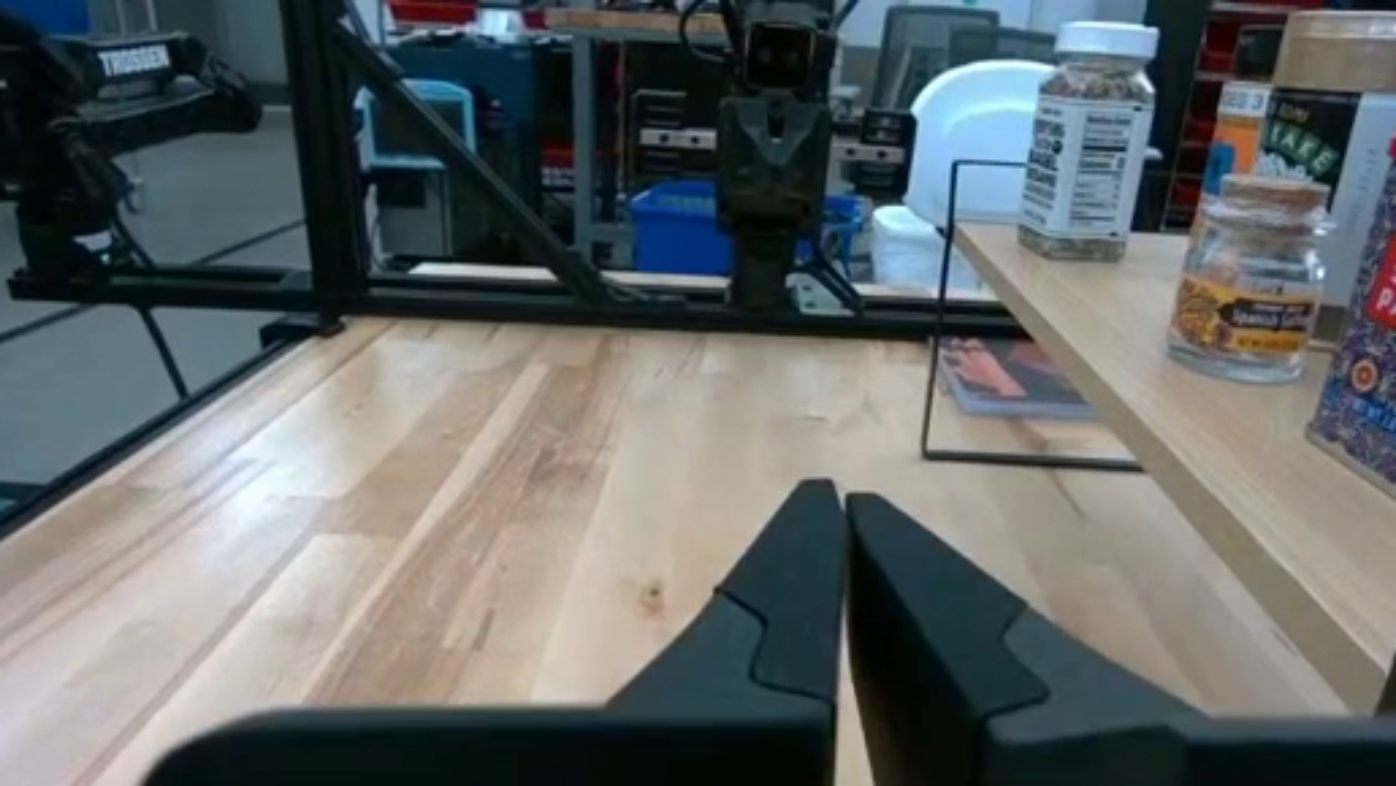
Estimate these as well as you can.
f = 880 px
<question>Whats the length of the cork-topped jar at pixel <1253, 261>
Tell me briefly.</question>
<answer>The length of the cork-topped jar at pixel <1253, 261> is about 61 millimeters.</answer>
